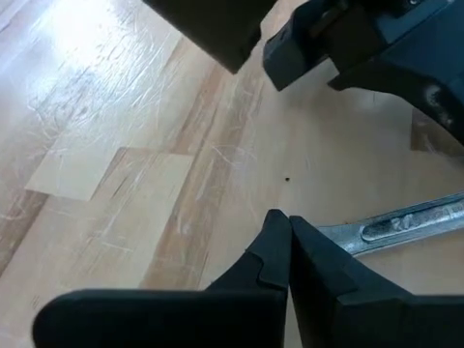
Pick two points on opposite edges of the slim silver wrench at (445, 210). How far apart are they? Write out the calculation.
True size ≈ 1.3 cm
Opposite edges: (442, 198), (451, 230)
Size in pixels = sqrt((451 - 442)^2 + (230 - 198)^2) = 33 px
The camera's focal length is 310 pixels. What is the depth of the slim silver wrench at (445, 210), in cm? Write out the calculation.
Depth = focal length * true size / size in pixels = 310 * 1.3 / 33 = 12.2 cm
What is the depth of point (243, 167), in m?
0.154
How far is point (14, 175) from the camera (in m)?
0.175
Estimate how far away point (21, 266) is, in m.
0.149
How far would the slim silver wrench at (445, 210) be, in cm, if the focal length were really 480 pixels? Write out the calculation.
Depth = focal length * true size / size in pixels = 480 * 1.3 / 33 = 18.9 cm
